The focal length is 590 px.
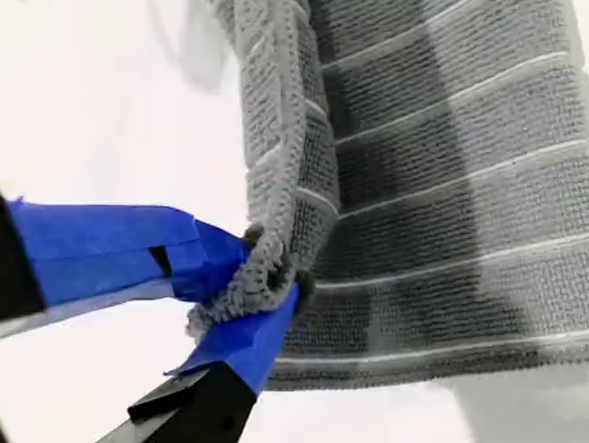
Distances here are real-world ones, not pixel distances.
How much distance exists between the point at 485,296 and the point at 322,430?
0.258 feet

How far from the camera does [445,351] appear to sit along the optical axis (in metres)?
0.168

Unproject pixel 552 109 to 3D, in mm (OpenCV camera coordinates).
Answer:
(67, -29, 151)

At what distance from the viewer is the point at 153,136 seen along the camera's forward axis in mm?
236

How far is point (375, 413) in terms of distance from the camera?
19.2cm

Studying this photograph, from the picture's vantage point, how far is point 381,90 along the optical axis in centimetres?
17.5

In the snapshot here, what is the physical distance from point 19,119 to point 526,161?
8.54 inches

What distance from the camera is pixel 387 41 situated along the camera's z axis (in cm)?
17.4

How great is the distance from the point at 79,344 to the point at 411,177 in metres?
0.171

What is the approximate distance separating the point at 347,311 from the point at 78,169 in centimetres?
14.0

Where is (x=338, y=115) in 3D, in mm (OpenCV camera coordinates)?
(14, -32, 182)

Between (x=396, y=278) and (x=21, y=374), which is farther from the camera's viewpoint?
(x=21, y=374)

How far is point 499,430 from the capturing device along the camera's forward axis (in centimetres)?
17.3

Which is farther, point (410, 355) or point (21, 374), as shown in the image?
point (21, 374)

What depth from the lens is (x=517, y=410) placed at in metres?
0.170

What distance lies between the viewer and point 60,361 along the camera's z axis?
27.1 centimetres

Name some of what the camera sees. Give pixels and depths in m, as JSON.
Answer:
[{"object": "towel", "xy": [458, 130], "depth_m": 0.165}]

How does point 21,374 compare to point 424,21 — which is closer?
point 424,21
